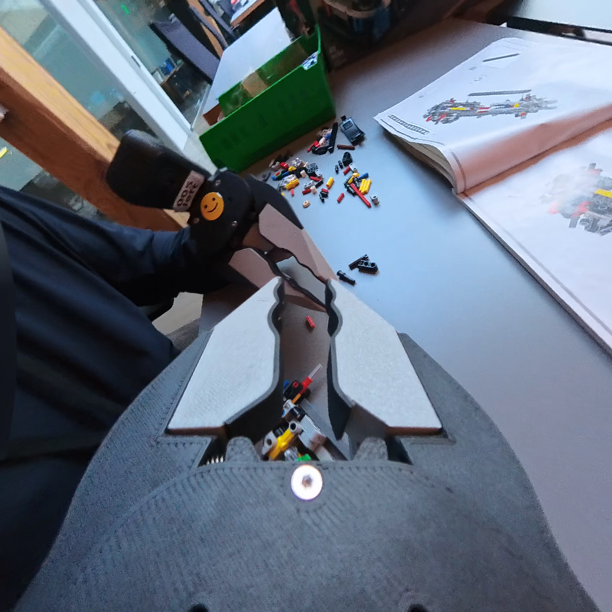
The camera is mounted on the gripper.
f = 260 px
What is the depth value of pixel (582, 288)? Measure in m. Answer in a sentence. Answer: The distance from the camera to pixel (582, 288) is 0.180 metres.
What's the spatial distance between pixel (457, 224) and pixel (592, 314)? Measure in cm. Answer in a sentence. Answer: The estimated distance from pixel (592, 314) to pixel (457, 224) is 13.0 centimetres.
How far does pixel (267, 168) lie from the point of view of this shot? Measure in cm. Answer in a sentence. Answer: Seen from the camera, pixel (267, 168) lies at a depth of 53.7 centimetres.
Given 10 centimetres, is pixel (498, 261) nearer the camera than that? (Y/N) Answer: N
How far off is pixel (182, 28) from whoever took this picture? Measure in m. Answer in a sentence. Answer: The camera sees pixel (182, 28) at a depth of 1.169 metres.
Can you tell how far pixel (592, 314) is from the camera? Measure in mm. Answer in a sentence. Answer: The camera is separated from pixel (592, 314) by 170 millimetres.
